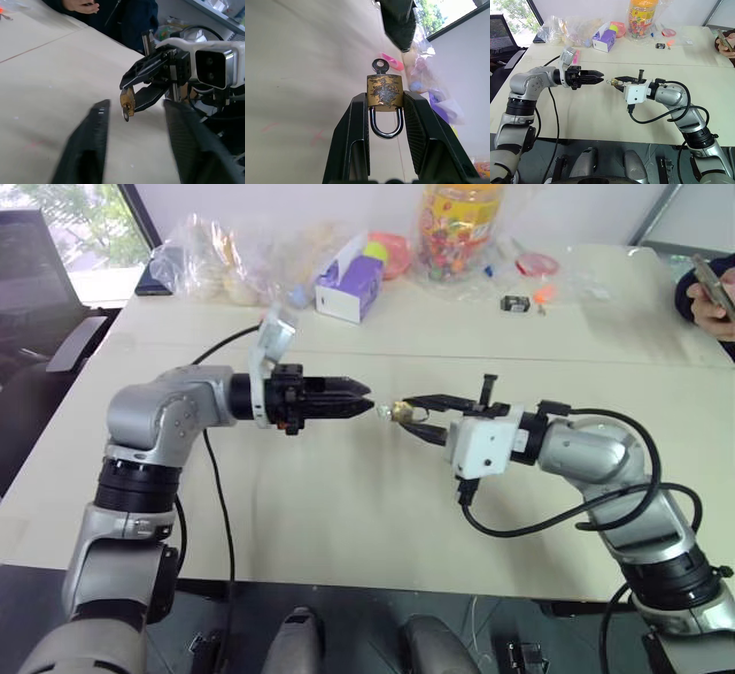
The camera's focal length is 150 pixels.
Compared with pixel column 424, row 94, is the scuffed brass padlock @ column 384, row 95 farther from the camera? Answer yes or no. No.
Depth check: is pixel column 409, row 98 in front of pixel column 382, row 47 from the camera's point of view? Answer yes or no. Yes.
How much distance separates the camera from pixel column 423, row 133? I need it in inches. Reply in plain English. Roughly 2.4 inches from the viewpoint.
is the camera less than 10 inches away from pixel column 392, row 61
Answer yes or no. No.
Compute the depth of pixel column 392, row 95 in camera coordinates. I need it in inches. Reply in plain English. Looks like 3.8 inches.
